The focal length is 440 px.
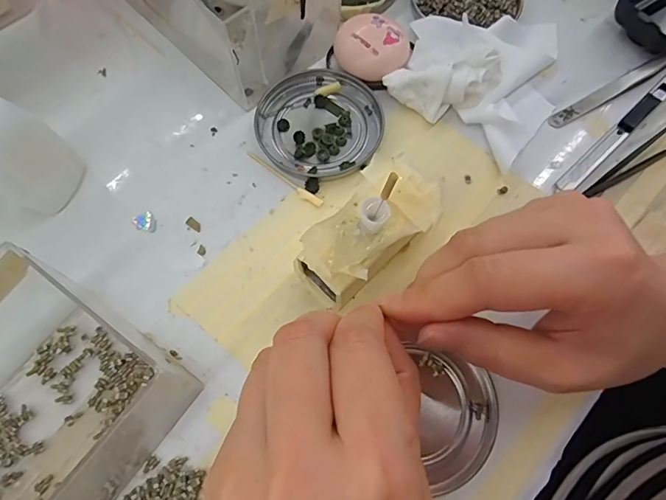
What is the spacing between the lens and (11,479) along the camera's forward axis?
0.209 meters

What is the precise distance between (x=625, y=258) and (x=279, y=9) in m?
0.209

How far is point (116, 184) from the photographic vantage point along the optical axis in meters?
0.266

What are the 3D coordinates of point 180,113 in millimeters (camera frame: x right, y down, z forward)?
(-99, -89, 287)

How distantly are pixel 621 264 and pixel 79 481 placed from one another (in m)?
0.246

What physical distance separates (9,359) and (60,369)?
0.093ft

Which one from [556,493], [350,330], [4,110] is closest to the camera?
[350,330]

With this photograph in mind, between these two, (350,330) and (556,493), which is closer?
(350,330)

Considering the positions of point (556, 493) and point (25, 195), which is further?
point (556, 493)

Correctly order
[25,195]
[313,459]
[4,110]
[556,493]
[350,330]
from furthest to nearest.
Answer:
1. [556,493]
2. [25,195]
3. [4,110]
4. [350,330]
5. [313,459]

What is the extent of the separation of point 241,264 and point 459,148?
0.505 feet

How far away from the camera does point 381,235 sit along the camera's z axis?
223mm

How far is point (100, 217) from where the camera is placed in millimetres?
259

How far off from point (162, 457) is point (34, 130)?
0.590 feet

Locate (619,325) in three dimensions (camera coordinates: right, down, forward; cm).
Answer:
(9.9, 2.6, 15.3)

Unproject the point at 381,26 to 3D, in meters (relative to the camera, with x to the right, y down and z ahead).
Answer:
(0.032, -0.144, 0.284)

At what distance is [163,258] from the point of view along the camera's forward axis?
25.2 centimetres

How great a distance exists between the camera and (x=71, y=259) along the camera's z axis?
0.249 m

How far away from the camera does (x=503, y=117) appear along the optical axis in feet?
0.897

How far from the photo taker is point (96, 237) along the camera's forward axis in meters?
0.255

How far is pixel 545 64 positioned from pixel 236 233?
0.233 metres

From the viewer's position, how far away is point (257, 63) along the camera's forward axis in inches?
10.42

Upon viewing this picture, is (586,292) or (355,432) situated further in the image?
(586,292)
